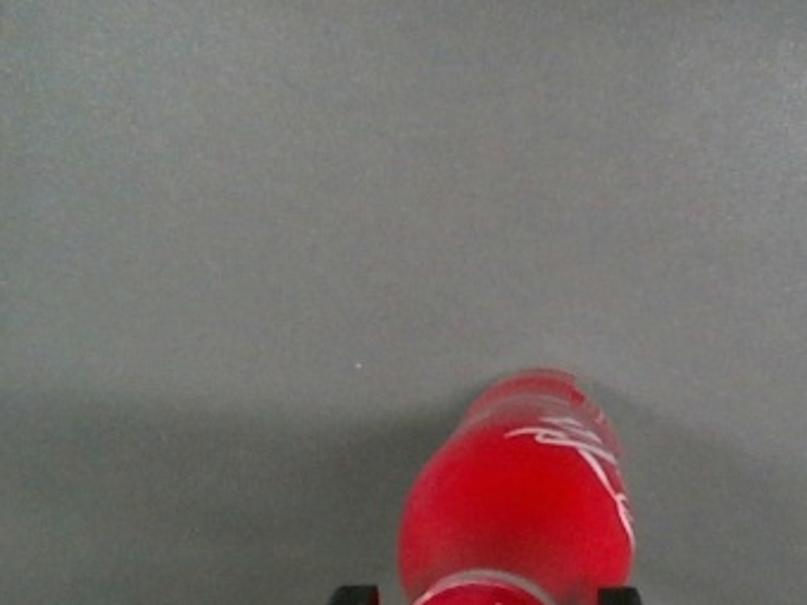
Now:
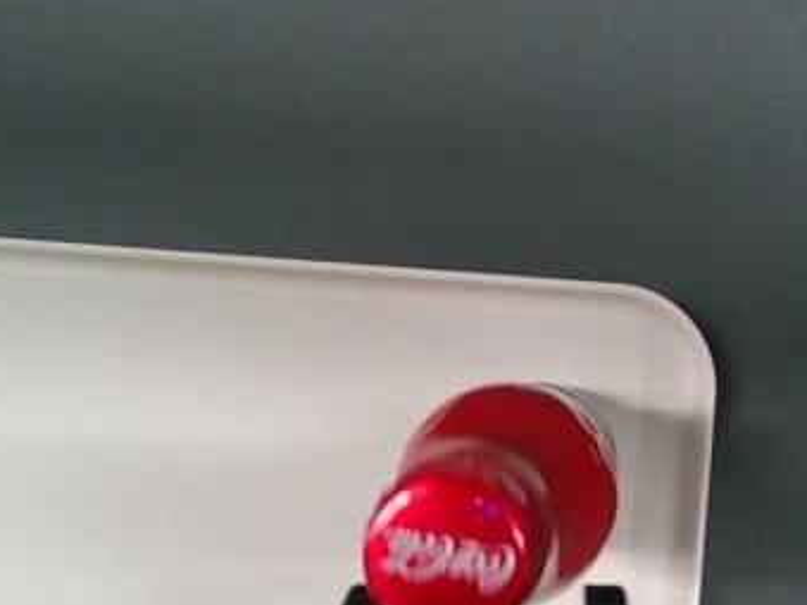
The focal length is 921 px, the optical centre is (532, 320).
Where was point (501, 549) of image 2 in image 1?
moved
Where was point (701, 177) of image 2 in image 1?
out of view
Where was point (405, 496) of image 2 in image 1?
moved
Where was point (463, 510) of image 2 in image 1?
moved
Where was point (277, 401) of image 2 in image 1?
out of view
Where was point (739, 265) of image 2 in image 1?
out of view
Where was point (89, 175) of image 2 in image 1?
out of view
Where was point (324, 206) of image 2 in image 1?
out of view
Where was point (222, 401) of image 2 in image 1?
out of view
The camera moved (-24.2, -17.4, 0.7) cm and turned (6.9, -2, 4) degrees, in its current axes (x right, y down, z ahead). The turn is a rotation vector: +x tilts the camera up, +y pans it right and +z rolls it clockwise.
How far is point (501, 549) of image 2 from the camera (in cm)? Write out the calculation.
In image 1: it moved, so can't triangulate
Depth ≈ 15.1 cm
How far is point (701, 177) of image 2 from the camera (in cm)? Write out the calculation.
In image 1: out of view, so can't triangulate
Depth ≈ 32.0 cm
